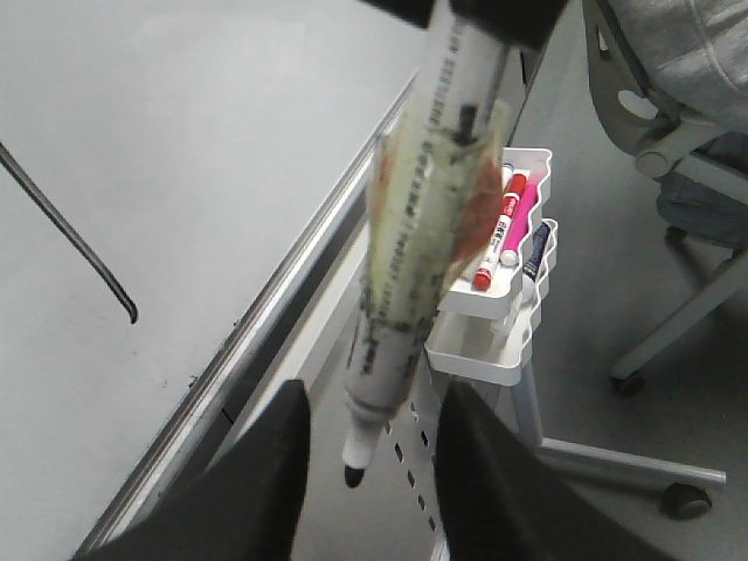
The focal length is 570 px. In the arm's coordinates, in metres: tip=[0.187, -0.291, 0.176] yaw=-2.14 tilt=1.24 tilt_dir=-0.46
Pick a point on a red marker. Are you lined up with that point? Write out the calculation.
Red marker: pixel (482, 281)
Going straight down, the gripper lands at: (378, 433)
Offset right in the image ≈ 0.026 m
Offset up in the image ≈ 0.262 m
Image right, in the arm's axes = (cos(yaw), sin(yaw)) = (cos(-2.14), sin(-2.14)) = (-0.539, -0.842)
Image up, in the arm's axes = (-sin(yaw), cos(yaw)) = (0.842, -0.539)
Move = offset right × image right + offset up × image up = 0.026 × (-0.539, -0.842) + 0.262 × (0.842, -0.539) = (0.207, -0.163) m
Goal = tip + move = (0.187, -0.291) + (0.207, -0.163) = (0.394, -0.454) m
Distance to move = √(0.207² + (-0.163)²) = 0.263 m
Lined up (within 0.02 m)? 0.263 ≥ 0.02, so no
